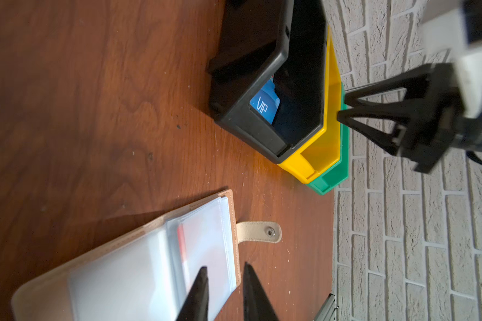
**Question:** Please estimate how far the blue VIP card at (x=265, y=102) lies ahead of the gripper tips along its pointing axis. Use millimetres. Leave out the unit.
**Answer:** 165

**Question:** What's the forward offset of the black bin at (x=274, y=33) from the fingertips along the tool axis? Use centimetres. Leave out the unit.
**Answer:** 9.5

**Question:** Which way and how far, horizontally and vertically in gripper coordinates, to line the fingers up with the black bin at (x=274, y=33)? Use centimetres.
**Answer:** 3.6 right / 11.1 up

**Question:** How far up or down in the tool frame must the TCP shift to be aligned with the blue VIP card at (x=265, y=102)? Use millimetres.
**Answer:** 57 up

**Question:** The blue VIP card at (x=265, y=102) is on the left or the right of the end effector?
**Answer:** right

